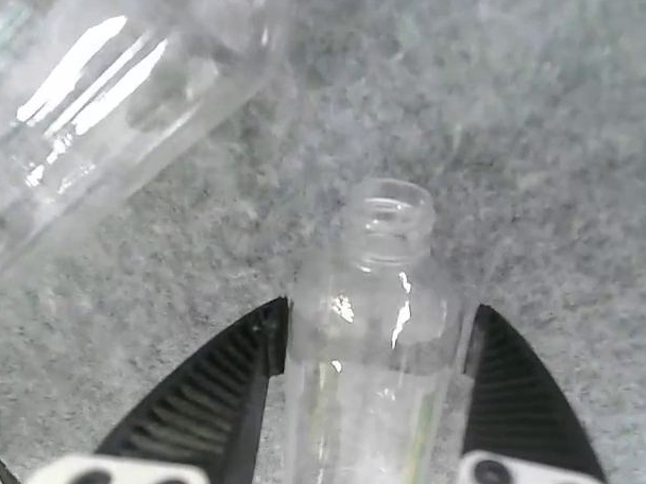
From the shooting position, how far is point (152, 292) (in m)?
0.15

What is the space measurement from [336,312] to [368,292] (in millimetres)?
11

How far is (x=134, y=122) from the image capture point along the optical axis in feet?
0.41

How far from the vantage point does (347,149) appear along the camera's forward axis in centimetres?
12.1

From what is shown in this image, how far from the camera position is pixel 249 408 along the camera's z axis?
3.87 inches

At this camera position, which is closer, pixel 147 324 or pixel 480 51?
pixel 480 51

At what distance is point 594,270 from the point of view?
0.13 meters

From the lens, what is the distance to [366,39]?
109mm

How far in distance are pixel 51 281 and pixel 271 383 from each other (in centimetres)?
7.6

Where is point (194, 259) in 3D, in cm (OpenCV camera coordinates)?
(-3.8, 0.5, 14.2)

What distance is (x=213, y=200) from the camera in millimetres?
133

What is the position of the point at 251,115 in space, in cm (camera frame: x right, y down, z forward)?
(-1.8, -3.2, 12.0)

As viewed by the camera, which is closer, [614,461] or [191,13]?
[191,13]

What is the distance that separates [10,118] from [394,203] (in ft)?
0.34

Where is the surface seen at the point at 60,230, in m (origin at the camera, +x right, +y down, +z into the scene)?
(-0.077, -0.003, 0.143)

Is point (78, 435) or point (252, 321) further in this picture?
point (78, 435)

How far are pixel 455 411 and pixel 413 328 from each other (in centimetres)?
3.7

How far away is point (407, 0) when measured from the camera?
0.10m

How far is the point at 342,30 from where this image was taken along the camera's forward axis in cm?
10.9

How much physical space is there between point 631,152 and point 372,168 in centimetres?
6.2

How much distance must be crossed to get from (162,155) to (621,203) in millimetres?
119
